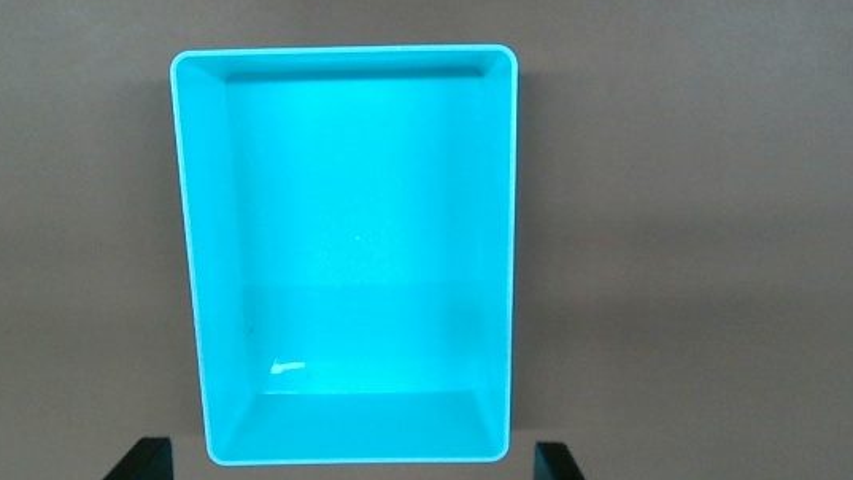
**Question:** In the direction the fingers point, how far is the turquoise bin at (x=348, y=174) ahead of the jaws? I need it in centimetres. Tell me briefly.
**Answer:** 37.4 cm.

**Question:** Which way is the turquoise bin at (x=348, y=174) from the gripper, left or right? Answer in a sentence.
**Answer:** I'd say left.

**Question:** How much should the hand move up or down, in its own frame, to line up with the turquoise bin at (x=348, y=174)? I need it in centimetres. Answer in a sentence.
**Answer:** Shift 6.6 cm up.

